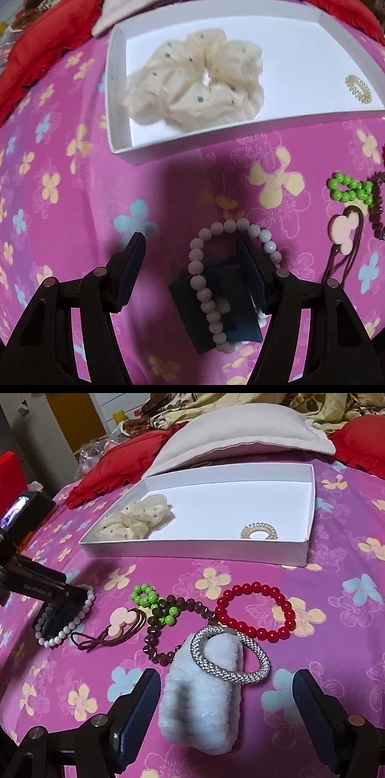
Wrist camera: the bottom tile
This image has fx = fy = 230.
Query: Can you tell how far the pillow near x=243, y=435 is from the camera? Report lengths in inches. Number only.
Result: 15.8
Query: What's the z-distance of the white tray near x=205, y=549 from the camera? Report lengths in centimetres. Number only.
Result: 24.8
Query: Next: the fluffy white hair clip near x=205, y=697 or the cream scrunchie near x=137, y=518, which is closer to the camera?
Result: fluffy white hair clip
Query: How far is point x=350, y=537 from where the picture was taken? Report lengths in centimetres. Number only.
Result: 21.8
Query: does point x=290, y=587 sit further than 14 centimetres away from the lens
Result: Yes
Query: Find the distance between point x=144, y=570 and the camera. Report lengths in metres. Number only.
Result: 0.290
